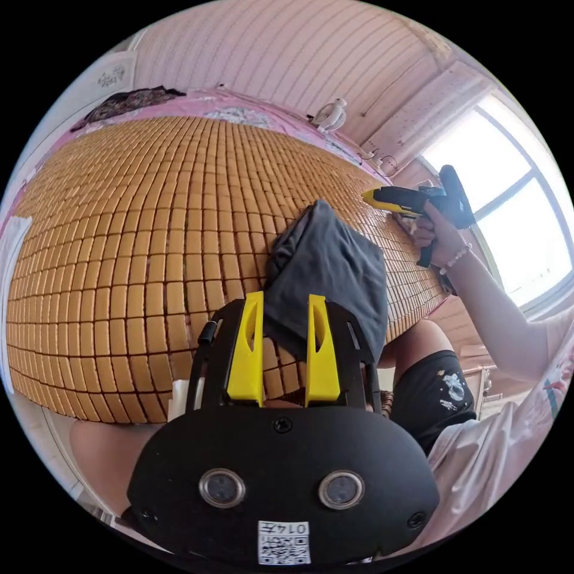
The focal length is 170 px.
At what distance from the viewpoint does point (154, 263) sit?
164 millimetres

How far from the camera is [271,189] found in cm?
31.7

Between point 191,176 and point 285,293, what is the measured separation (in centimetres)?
28.3

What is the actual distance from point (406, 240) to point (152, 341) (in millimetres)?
829

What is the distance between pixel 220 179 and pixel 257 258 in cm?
19.1

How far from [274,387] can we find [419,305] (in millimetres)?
513

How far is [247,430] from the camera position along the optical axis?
4.3cm

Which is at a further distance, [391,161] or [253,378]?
[391,161]

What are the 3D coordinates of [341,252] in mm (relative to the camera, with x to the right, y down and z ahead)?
(98, -76, 306)

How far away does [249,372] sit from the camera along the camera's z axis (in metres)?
0.068

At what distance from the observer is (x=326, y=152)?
0.624 meters

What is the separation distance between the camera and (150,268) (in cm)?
16.0

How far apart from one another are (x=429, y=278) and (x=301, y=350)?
0.718 m

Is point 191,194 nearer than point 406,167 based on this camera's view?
Yes

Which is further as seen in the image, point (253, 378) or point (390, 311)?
point (390, 311)

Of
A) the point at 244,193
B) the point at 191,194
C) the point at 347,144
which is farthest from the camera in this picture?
the point at 347,144

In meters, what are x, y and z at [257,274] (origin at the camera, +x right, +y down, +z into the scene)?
(-0.045, -0.025, 0.227)

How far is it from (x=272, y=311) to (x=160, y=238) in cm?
18.0

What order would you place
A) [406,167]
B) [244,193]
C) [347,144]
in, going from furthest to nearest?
[406,167] → [347,144] → [244,193]

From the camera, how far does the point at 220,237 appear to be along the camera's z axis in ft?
0.727

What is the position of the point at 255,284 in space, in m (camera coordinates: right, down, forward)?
(-0.046, -0.011, 0.219)

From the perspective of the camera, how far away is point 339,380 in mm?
65

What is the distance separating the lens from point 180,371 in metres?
0.140
